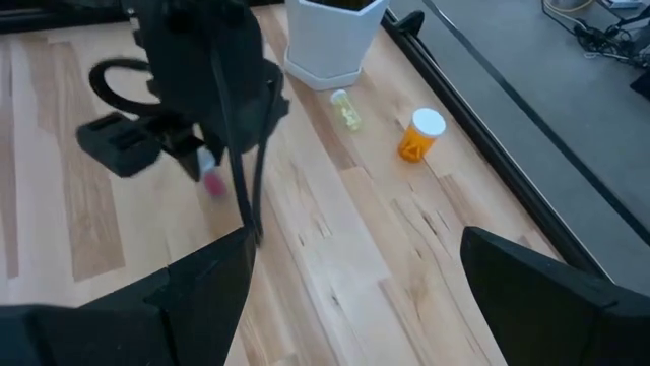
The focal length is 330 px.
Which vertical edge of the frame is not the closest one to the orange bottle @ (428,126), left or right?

left

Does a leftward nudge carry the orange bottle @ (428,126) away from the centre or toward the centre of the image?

toward the centre

